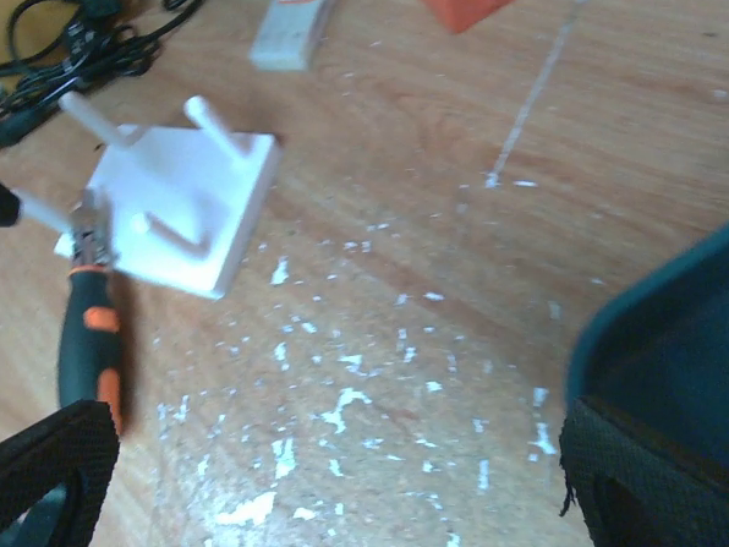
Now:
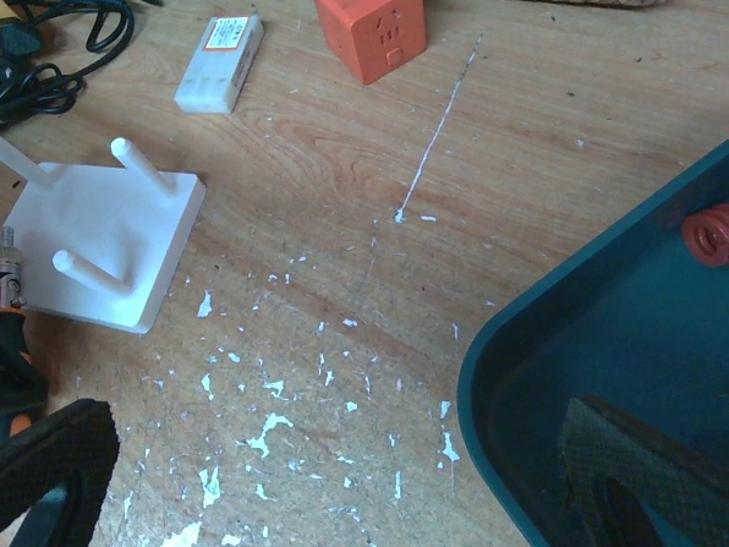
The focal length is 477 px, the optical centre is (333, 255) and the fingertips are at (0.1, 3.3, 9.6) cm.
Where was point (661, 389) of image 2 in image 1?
out of view
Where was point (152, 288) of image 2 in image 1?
[227, 253]
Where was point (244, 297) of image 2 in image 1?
[320, 265]
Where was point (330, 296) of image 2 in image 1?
[412, 267]
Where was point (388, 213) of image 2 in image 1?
[479, 177]
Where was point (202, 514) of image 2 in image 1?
[275, 485]
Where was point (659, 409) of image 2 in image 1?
out of view
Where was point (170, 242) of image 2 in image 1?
[245, 206]
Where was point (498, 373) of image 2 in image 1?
[607, 362]
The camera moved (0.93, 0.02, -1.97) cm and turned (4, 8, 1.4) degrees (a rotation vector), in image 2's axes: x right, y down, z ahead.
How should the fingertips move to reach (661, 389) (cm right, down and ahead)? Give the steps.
In image 1: out of view, so can't triangulate
Estimated depth ≈ 23.4 cm
Right of the camera ≈ 16.3 cm
Down from the camera ≈ 6.7 cm
Offset = (right, down, depth) - fingertips = (16.3, 6.7, 23.4) - (0.1, 3.3, 9.6) = (16.2, 3.4, 13.8) cm
Is that point where the fingertips would close? no
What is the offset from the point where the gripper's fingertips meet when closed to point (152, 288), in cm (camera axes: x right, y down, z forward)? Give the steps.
In image 1: (227, 253)
Lens distortion: small
Corrected for the turn = (227, 253) rotated by (-4, -8, -1.4) degrees = (154, 291)
Parallax in y = 291 - 288 = 3 px, too small to triangulate
Estimated depth ≈ 31.9 cm
Right of the camera = (x - centre x) · depth / focal length = (152 - 333) · 31.9 / 477 = -12.1 cm
Down from the camera = (y - centre y) · depth / focal length = (288 - 255) · 31.9 / 477 = 2.2 cm
Offset = (right, down, depth) - fingertips = (-12.1, 2.2, 31.9) - (0.1, 3.3, 9.6) = (-12.2, -1.1, 22.3) cm
Is that point where the fingertips would close? no
